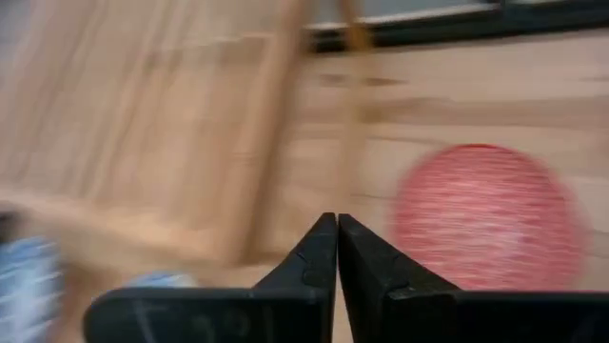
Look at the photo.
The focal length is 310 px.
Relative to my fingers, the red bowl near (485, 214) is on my right.
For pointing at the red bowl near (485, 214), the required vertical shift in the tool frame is down.
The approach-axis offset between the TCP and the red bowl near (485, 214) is 15 cm.
